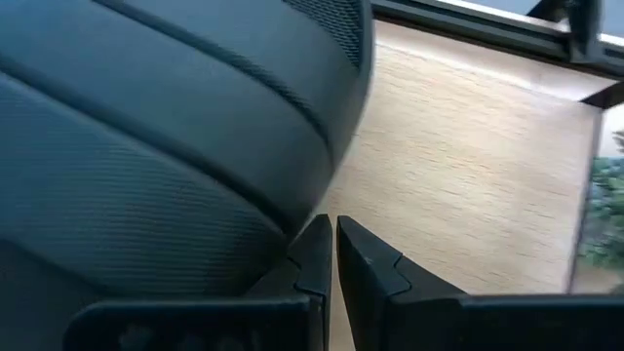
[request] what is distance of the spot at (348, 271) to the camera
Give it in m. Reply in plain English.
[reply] The z-distance from the camera to the spot at (348, 271) is 0.085 m.
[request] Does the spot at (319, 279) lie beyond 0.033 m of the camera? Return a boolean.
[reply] True
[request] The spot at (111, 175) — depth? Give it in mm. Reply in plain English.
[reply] The spot at (111, 175) lies at roughly 85 mm from the camera.
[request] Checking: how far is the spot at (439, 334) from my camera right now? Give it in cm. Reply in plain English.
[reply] The spot at (439, 334) appears at a camera distance of 3.9 cm.
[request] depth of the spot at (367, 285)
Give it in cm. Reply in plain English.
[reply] In camera coordinates, the spot at (367, 285) has a depth of 6.9 cm.
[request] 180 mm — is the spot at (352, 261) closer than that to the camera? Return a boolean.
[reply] True
